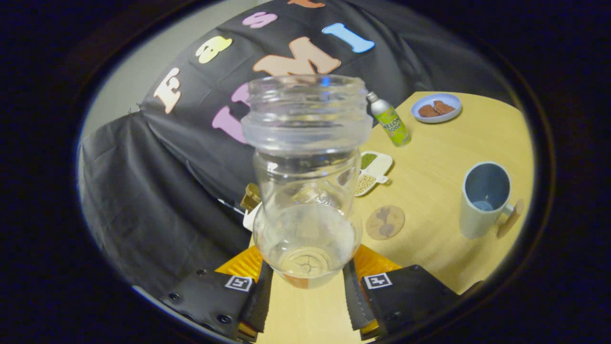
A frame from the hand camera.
Query: Guess how far the point at column 409, row 184 is from the lens. [cm]
Result: about 31 centimeters
Query: Depth reading at the point at column 234, row 145 (cm)?
Result: about 69 centimeters
Query: How far is the point at column 359, row 76 from where the picture was taken (cm)?
Result: about 58 centimeters
Query: At what distance from the camera does the point at column 408, row 174 appear (cm)?
Result: about 33 centimeters
Query: Distance of the point at column 189, row 148 from the lens (cm)?
Result: about 67 centimeters
Query: Please determine how far apart the point at column 234, row 145 and the point at column 189, row 148 are. [cm]
Result: about 30 centimeters
